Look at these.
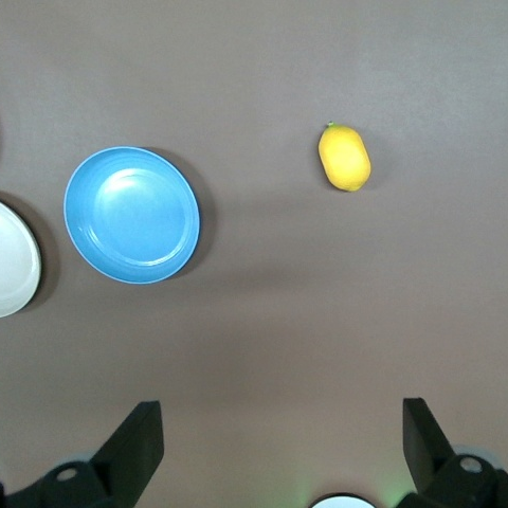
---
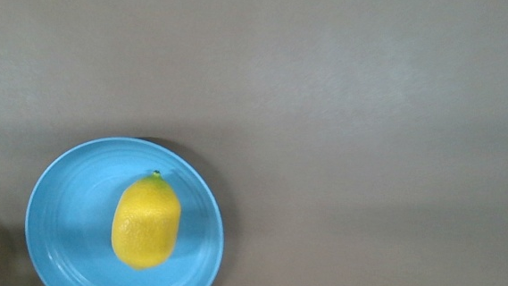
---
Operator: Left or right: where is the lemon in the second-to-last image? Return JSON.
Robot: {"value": "right"}
